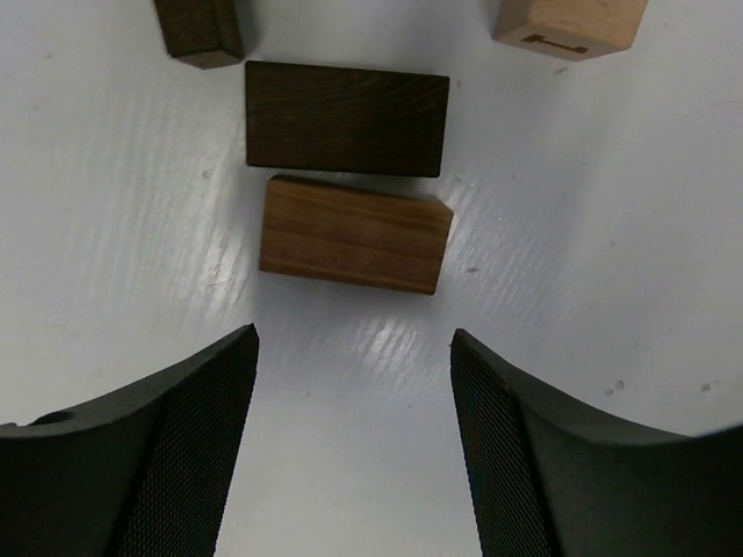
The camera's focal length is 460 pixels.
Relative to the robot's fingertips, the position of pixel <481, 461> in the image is lower.
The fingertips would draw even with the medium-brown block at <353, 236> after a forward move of 21 mm.
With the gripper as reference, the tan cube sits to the right.
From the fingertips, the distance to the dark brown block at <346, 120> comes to 67 mm.
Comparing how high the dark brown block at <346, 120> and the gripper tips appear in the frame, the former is higher.
